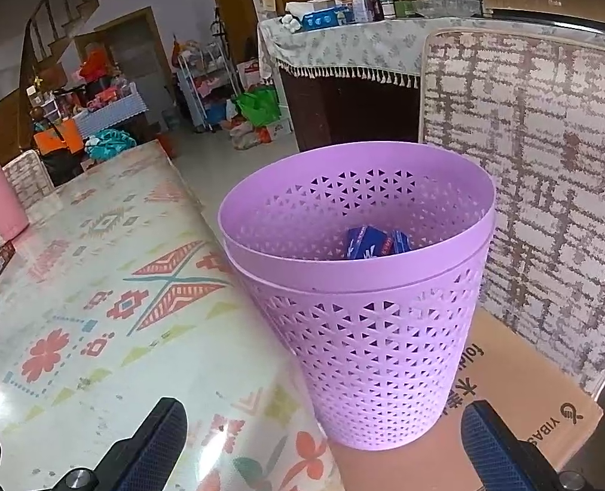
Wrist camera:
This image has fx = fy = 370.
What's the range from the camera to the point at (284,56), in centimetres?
150.5 cm
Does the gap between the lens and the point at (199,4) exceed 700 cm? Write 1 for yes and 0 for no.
0
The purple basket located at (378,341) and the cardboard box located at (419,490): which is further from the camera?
the cardboard box
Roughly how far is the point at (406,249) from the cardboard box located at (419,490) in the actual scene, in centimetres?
24.0 cm
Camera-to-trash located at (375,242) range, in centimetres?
35.5 cm
